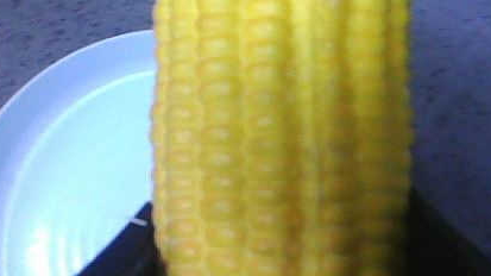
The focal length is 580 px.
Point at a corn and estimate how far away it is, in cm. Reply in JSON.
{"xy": [283, 136], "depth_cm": 8.8}
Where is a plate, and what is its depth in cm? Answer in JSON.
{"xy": [54, 179], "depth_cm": 26.5}
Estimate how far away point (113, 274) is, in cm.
8.2
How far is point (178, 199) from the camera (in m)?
0.091
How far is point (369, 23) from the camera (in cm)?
9.5
